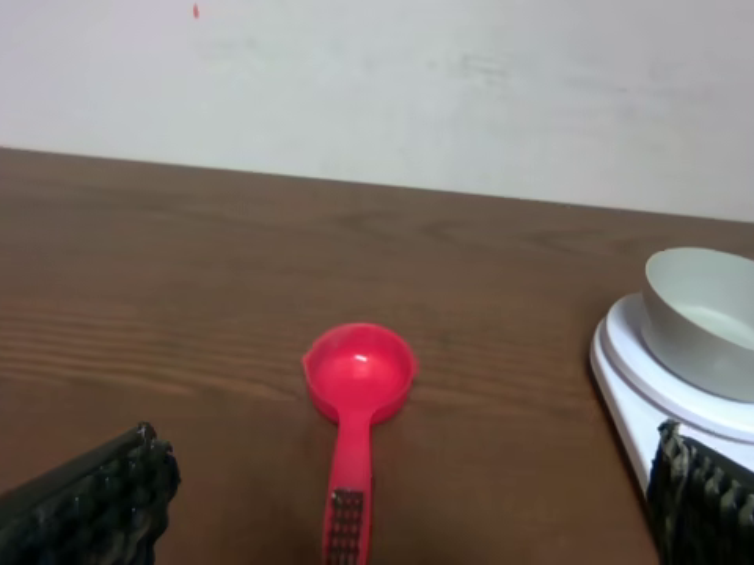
> Along the approach axis only, how far from the fingertips to the red scoop located at (358, 361)? Reply in plain English.
Approximately 8.0 in.
> Estimate the distance between the fingertips and the bowl located at (743, 360). Reply in plain English.
Close to 10.0 in.
